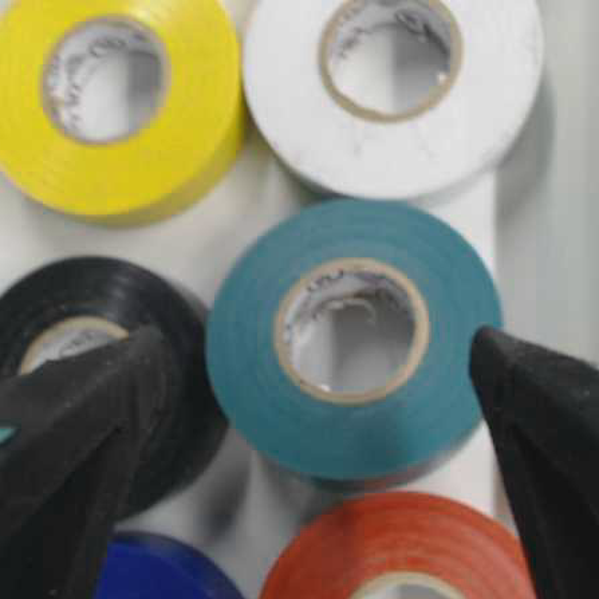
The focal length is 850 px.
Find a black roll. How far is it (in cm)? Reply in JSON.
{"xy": [47, 302], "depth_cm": 22.1}
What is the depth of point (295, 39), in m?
0.217
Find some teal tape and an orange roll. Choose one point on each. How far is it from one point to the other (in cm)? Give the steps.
Teal tape: pixel (354, 430), depth ≈ 20.7 cm
Orange roll: pixel (408, 551), depth ≈ 20.2 cm
Offset across the image ≈ 3.0 cm
Depth offset = 20.7 - 20.2 = 0.5 cm
Straight-line distance = √(offset across the image² + depth offset²) = √(3.0² + 0.5²) = 3.0 cm
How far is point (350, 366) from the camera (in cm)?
22.7
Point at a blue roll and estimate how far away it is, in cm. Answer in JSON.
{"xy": [160, 578], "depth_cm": 21.2}
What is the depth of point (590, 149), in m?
0.215
